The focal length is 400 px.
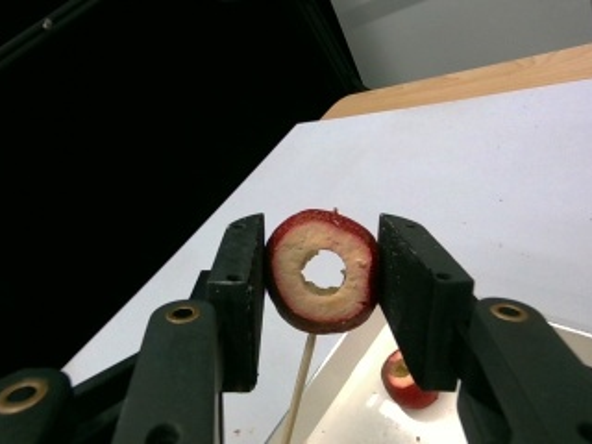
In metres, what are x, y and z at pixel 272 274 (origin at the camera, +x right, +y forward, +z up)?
(-0.005, 0.085, -0.011)

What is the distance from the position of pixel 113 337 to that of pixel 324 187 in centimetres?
29.0

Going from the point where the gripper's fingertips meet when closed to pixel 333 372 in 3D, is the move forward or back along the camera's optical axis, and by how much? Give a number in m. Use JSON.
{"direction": "forward", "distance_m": 0.123}

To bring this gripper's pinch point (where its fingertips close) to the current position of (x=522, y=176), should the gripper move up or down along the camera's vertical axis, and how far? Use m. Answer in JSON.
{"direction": "up", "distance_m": 0.038}

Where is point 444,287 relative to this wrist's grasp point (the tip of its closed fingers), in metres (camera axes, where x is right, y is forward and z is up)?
(0.018, -0.046, -0.004)

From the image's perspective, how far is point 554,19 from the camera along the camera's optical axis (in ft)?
3.631

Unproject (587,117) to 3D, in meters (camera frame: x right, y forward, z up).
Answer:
(0.205, 0.285, 0.074)

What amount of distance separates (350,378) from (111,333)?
0.330 meters

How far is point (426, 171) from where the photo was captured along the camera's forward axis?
13.61 inches

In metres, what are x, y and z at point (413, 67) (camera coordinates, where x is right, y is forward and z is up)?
(0.407, 1.398, 0.536)

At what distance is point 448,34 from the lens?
4.177ft

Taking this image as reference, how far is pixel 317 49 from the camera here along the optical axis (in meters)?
1.315

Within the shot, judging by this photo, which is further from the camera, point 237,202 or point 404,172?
point 237,202

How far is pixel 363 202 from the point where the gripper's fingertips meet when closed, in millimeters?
260

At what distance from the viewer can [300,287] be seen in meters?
0.084

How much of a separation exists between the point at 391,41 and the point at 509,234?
1.306 m

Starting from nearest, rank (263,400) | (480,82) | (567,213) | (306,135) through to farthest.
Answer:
(567,213) → (263,400) → (480,82) → (306,135)

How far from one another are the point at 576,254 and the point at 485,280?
4.7 centimetres

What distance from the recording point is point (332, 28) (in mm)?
1310

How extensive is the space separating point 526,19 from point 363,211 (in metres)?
1.134

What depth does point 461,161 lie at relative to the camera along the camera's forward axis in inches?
12.93

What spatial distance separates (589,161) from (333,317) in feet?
0.839

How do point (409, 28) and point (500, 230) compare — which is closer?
point (500, 230)

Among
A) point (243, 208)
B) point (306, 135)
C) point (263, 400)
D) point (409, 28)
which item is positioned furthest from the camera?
point (409, 28)

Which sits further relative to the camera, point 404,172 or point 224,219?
point 224,219

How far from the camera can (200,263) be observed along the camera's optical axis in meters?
0.461

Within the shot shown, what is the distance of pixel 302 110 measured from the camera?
133.2cm
